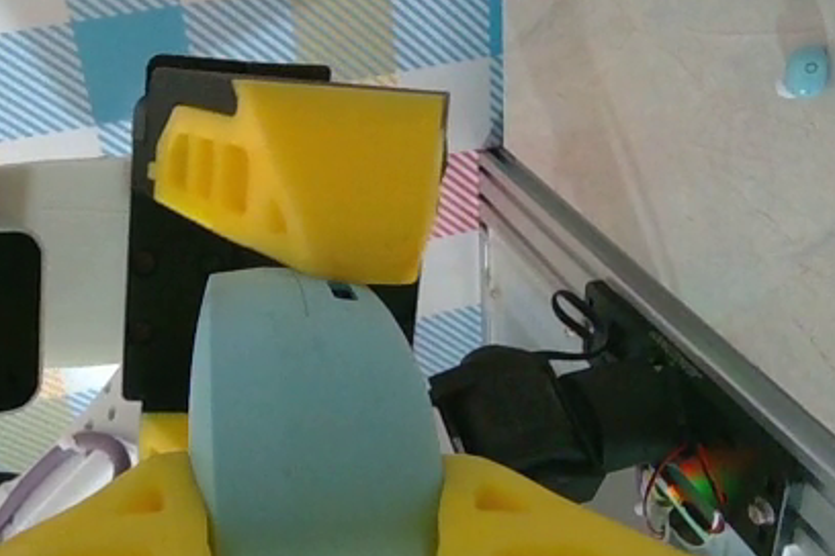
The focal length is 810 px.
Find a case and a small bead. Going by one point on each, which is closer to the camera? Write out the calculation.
Case: pixel (310, 471), depth ≈ 8.1 cm
Small bead: pixel (805, 74), depth ≈ 33.0 cm
Depths: 8.1 < 33.0
Closer to the camera: case
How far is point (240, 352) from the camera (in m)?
0.091
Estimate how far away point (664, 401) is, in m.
0.466
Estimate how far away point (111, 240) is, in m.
0.194
